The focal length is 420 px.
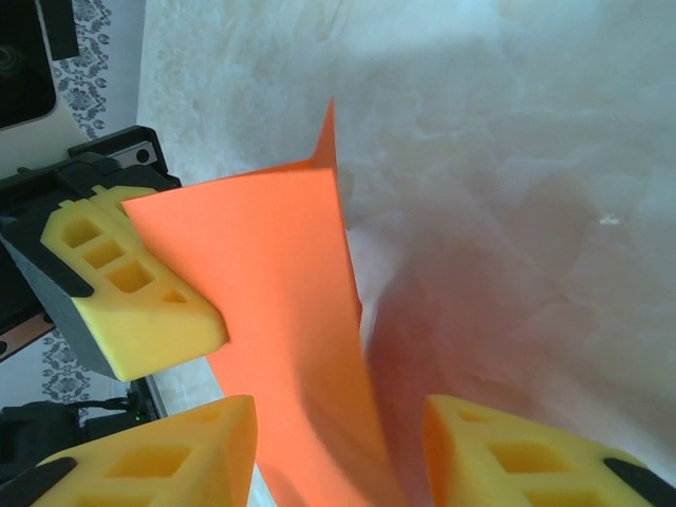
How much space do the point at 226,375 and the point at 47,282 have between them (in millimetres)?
56

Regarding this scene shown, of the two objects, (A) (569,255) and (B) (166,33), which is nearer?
(A) (569,255)

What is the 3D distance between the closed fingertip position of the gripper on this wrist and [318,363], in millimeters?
17

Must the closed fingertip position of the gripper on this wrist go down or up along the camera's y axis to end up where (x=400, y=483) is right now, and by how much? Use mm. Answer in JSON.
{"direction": "down", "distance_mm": 48}

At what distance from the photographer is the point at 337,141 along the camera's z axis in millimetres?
188

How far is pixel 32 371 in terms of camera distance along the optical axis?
638 mm

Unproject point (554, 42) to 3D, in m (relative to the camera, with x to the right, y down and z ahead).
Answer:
(0.058, -0.057, 0.110)

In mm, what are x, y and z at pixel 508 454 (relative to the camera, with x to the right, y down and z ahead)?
(29, 34, 70)

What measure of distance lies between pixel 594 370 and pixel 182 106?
15.51 inches

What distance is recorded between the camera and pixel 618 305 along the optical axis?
0.317 ft

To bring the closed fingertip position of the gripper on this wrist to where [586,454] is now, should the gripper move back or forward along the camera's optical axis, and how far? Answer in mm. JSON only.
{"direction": "back", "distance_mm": 29}

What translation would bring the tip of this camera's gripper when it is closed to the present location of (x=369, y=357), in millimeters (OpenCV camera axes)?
(12, 5, 75)

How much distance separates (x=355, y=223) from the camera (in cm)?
17.7

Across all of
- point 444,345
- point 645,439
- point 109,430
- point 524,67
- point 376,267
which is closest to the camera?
point 645,439

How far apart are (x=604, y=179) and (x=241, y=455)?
0.103 metres

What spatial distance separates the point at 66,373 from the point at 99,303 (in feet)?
2.268

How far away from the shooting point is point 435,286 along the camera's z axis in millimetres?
141

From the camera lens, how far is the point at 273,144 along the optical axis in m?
0.238

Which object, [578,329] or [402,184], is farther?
[402,184]

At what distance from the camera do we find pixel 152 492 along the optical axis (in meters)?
0.057

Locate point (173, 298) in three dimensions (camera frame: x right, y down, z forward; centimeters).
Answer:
(-4.6, 1.1, 11.5)

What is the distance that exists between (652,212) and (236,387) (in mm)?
120

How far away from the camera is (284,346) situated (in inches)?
4.36

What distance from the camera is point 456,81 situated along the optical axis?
0.443ft

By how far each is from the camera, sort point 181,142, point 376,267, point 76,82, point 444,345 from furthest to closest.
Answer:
point 76,82 > point 181,142 > point 376,267 > point 444,345

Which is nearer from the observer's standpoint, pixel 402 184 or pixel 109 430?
pixel 402 184

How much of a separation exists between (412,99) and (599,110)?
66 millimetres
